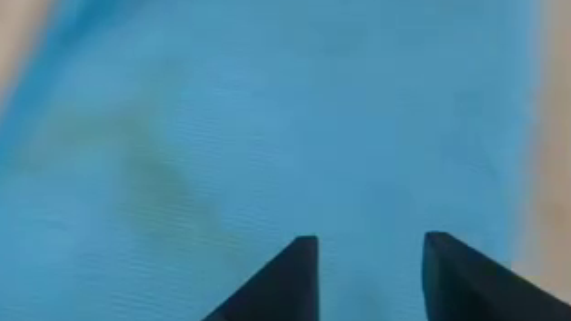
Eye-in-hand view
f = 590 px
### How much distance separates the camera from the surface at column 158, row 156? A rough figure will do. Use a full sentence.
In this image, the depth of the surface at column 158, row 156 is roughly 174 mm.

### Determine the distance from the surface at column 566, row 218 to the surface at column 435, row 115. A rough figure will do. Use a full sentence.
The vector from the surface at column 566, row 218 to the surface at column 435, row 115 has a length of 47 mm.

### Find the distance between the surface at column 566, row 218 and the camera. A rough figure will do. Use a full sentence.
Along the camera's viewing axis, the surface at column 566, row 218 is 158 mm out.

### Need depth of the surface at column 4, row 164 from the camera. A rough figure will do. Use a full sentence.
From where the picture was taken, the surface at column 4, row 164 is about 175 mm away.

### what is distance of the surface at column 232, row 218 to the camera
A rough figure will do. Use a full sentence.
From where the picture was taken, the surface at column 232, row 218 is about 162 mm away.

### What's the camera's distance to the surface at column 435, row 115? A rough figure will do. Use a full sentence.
Measured from the camera, the surface at column 435, row 115 is 173 mm away.

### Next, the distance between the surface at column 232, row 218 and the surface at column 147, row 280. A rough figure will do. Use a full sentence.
As the crow flies, the surface at column 232, row 218 to the surface at column 147, row 280 is 27 mm.

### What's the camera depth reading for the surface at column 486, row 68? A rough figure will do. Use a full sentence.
The picture puts the surface at column 486, row 68 at a depth of 180 mm.

